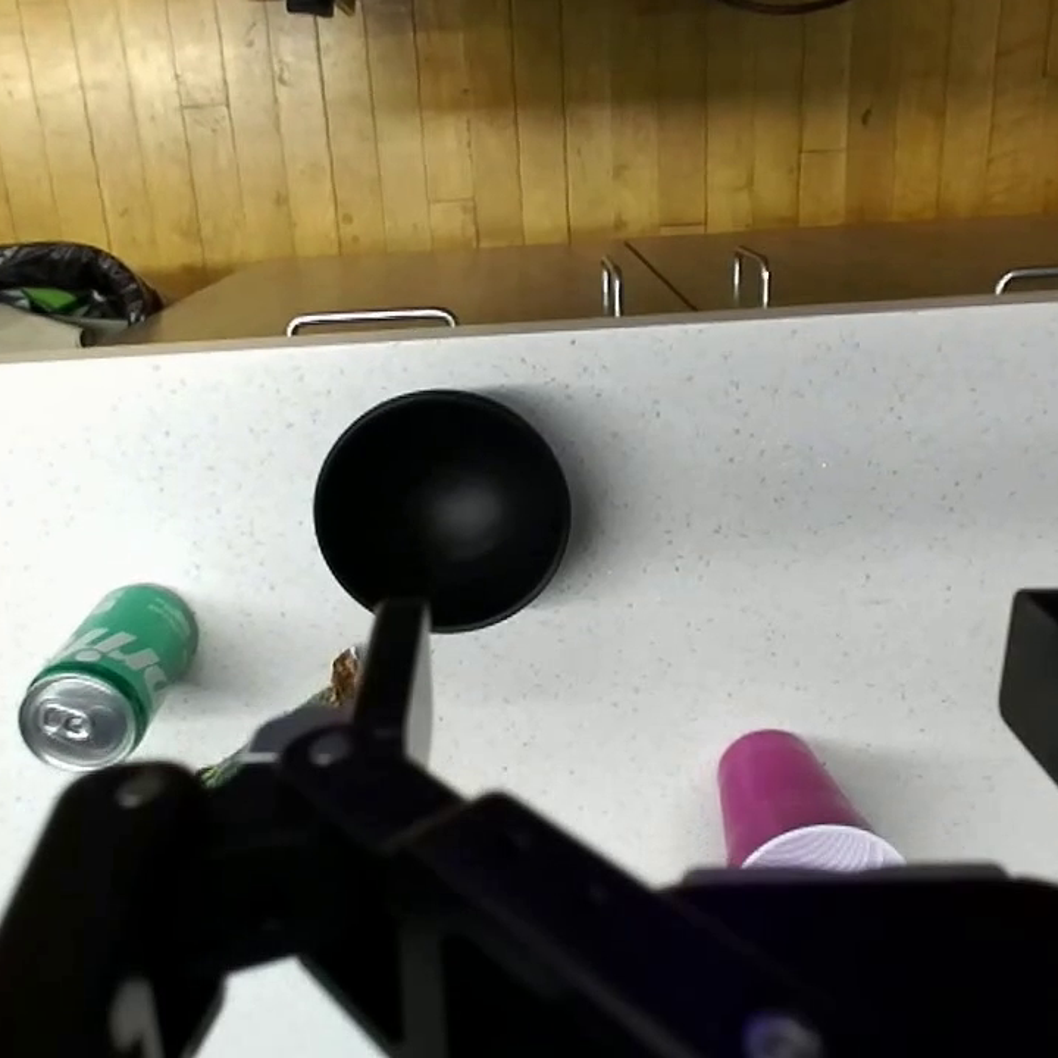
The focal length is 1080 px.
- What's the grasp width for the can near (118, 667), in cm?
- roughly 5.5 centimeters
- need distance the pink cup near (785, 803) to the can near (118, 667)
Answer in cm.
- roughly 34.0 centimeters
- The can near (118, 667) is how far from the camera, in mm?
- roughly 512 millimeters
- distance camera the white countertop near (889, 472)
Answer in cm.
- roughly 57.2 centimeters
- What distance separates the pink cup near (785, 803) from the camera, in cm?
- roughly 55.7 centimeters
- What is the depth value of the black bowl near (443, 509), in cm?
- roughly 56.4 centimeters
